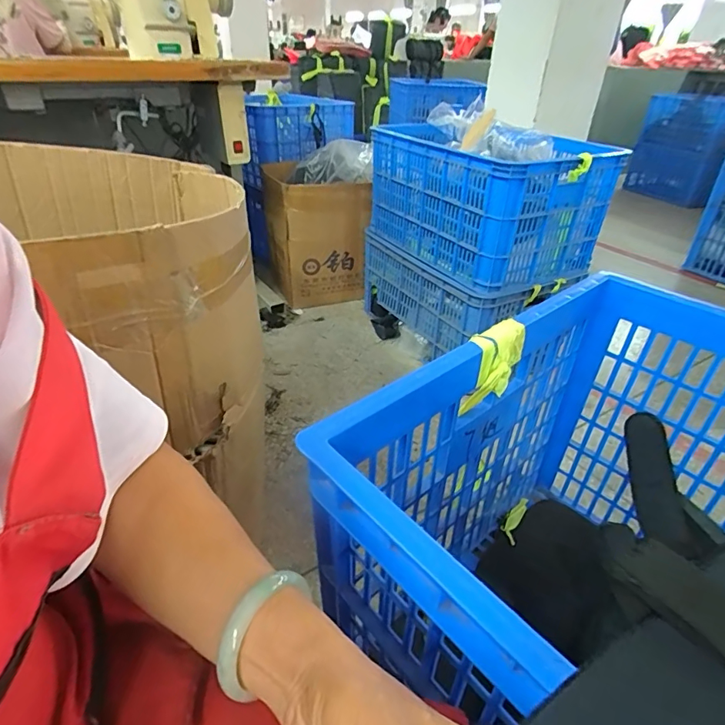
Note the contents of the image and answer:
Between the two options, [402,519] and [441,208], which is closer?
[402,519]

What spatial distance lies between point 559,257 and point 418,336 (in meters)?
0.42

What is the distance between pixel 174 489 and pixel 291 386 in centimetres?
94.8

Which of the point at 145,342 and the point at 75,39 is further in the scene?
the point at 75,39

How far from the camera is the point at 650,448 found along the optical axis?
0.78 metres

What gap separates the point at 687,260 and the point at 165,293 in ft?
7.30

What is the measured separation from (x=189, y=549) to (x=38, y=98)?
1209 mm

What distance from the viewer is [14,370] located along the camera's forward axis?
0.639ft

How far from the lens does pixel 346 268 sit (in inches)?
61.80

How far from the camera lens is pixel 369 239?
4.745ft

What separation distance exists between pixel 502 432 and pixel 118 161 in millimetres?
799

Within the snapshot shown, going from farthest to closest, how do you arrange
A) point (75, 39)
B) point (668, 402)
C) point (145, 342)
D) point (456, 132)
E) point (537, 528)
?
point (75, 39) > point (456, 132) > point (537, 528) > point (668, 402) > point (145, 342)

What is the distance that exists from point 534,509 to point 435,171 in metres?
0.81

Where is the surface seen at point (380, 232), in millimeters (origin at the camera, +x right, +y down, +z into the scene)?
(55, -398, 1386)

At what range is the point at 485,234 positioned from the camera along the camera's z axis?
1.04 m

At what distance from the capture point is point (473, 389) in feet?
1.89

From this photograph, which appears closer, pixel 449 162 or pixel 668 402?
pixel 668 402

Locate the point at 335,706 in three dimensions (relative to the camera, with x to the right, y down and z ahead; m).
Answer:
(-0.012, 0.155, 0.205)

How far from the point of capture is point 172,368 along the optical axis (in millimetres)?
488

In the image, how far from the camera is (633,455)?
0.81 m

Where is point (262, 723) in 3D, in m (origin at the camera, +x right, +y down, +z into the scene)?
(-0.055, 0.199, 0.250)

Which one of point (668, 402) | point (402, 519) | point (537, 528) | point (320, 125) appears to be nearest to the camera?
point (402, 519)

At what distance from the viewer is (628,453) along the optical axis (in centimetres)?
81.8
